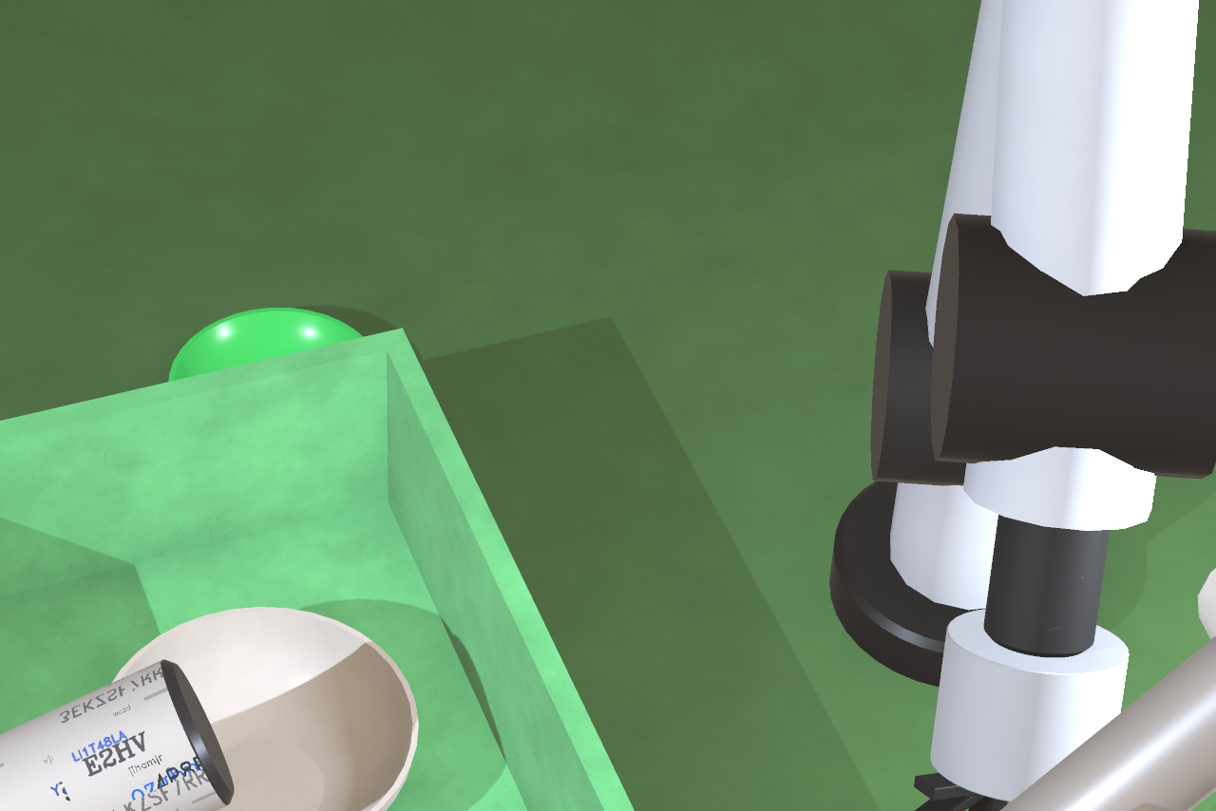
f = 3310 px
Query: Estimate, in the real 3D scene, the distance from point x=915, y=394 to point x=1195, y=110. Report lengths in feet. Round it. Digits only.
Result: 2
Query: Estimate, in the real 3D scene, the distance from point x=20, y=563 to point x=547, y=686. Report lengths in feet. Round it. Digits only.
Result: 1
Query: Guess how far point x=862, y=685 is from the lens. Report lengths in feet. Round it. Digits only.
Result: 6
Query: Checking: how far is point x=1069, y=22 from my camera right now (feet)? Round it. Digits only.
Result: 4
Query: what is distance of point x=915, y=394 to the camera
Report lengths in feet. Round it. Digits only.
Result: 5
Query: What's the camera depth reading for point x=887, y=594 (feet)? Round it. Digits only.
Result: 6
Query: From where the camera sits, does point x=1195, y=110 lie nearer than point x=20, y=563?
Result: No.
